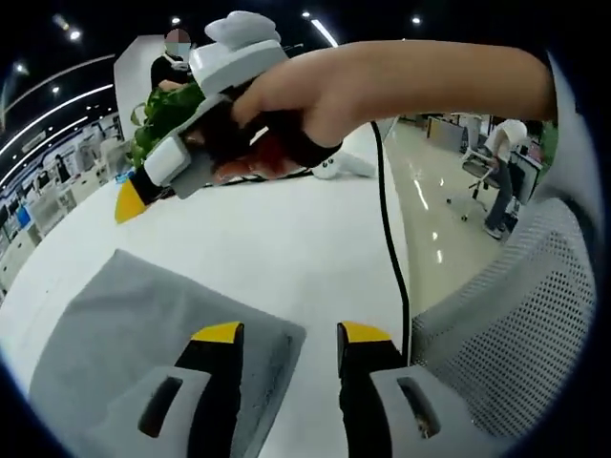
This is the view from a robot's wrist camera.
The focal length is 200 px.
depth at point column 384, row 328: 16 cm
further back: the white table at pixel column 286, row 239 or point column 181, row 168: The white table at pixel column 286, row 239
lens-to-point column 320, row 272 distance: 22 cm
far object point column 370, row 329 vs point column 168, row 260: Point column 168, row 260
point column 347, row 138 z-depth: 73 cm
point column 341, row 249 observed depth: 24 cm
